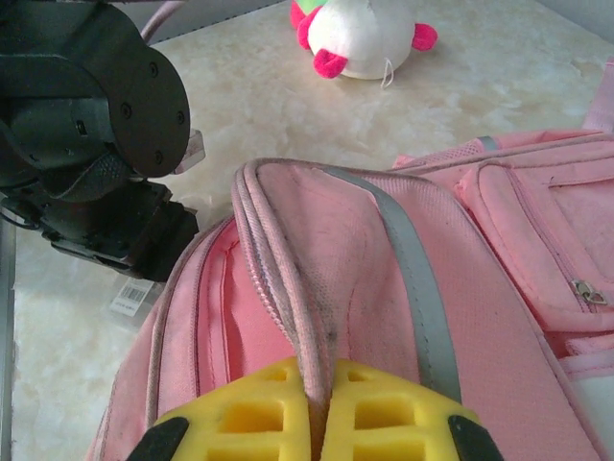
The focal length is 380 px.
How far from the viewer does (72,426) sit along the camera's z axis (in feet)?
0.909

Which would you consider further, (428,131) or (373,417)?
(428,131)

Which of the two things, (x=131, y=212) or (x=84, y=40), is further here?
(x=131, y=212)

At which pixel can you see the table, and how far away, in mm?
[260,96], 465 mm

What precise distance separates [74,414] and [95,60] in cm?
26.6

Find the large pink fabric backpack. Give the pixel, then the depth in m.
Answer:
[499,318], 0.191 m

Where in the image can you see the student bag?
[326,250]

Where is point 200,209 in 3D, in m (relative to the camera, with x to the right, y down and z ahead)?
(-0.107, -0.025, 0.377)

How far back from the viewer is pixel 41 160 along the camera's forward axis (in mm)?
162

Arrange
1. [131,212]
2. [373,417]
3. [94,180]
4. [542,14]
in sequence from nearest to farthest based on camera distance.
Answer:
[373,417] → [94,180] → [131,212] → [542,14]

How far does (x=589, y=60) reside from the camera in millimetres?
434

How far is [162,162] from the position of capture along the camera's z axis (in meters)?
0.177

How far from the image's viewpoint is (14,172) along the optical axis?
0.611ft

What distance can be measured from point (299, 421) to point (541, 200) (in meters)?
0.243

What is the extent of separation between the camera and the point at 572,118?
388 mm

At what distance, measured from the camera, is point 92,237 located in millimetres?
241

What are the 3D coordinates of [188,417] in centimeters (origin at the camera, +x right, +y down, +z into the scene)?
(-2.0, 3.1, 6.4)

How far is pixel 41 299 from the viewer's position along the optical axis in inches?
13.41

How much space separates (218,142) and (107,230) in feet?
0.701

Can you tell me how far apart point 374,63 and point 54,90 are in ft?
1.152
